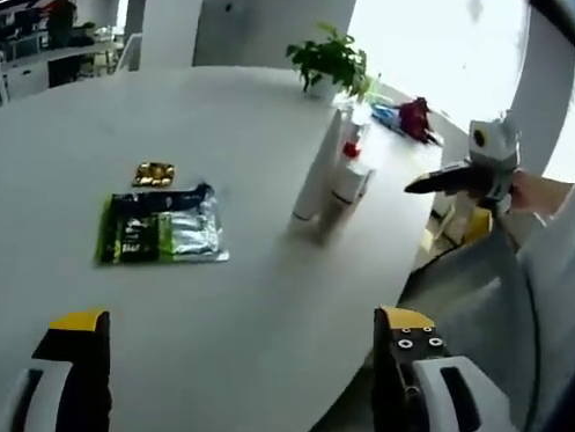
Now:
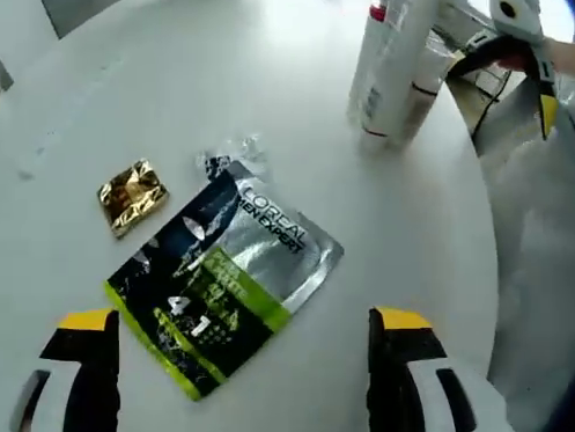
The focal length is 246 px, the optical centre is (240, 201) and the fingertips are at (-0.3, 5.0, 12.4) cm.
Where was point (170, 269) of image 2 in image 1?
[142, 207]
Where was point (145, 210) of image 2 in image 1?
[155, 182]
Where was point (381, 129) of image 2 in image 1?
[301, 213]
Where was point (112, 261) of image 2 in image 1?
[122, 190]
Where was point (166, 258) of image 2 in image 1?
[145, 203]
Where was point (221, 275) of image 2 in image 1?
[161, 224]
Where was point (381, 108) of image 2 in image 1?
[303, 198]
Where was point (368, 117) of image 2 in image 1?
[297, 204]
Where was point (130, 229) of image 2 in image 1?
[141, 186]
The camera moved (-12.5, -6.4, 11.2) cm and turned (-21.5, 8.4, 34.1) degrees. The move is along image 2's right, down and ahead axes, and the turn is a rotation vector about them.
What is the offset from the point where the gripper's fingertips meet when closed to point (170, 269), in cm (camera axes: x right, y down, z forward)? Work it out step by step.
Match in image 1: (142, 207)
Lens distortion: small
Without the rotation = (142, 207) rotated by (21.5, -8.4, -34.1) degrees = (92, 186)
Parallax in y = 186 − 269 = -83 px
Pixels from centre = 186 − 201 = -15 px
Depth = (focal length × move down − pixels from centre × move ahead) / parallax = (246 × (-6.4) − (-15) × 11.2) / (-83) = (-1574.4 − (-168)) / (-83) = -1406.4 / (-83) = 16.9 cm
Right of the camera ≈ -5.1 cm
Down from the camera ≈ 4.9 cm
Offset = (right, down, depth) − fingertips = (-5.1, 4.9, 16.9) − (-0.3, 5.0, 12.4) = (-4.8, -0.1, 4.5) cm
Between the fingers? no
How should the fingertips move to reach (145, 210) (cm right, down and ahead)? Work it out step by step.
Match in image 1: (155, 182)
Lens distortion: small
Without the rotation = (155, 182) rotated by (21.5, -8.4, -34.1) degrees = (83, 155)
Parallax in x = 83 − 145 = -62 px
Pixels from centre = 83 − 240 = -157 px
Depth = (focal length × move right − pixels from centre × move ahead) / parallax = (246 × (-12.5) − (-157) × 11.2) / (-62) = (-3075 − (-1758.4)) / (-62) = -1316.6 / (-62) = 21.2 cm
Right of the camera ≈ -8.7 cm
Down from the camera ≈ 0.8 cm
Offset = (right, down, depth) − fingertips = (-8.7, 0.8, 21.2) − (-0.3, 5.0, 12.4) = (-8.4, -4.2, 8.8) cm
Between the fingers? no
